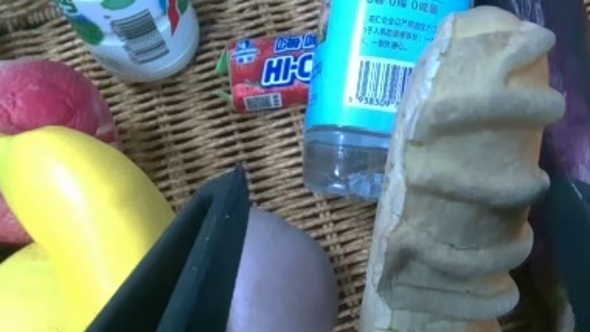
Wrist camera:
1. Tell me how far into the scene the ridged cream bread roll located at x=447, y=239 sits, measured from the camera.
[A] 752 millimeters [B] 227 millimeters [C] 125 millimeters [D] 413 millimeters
C
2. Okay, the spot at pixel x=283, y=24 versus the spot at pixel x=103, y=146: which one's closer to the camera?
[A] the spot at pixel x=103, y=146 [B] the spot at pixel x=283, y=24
A
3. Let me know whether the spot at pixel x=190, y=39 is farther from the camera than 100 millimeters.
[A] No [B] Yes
B
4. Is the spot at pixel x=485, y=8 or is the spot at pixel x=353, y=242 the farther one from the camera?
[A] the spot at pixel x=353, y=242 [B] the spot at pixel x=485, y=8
A
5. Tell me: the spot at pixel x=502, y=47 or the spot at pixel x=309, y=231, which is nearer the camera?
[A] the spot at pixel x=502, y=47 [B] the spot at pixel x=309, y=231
A
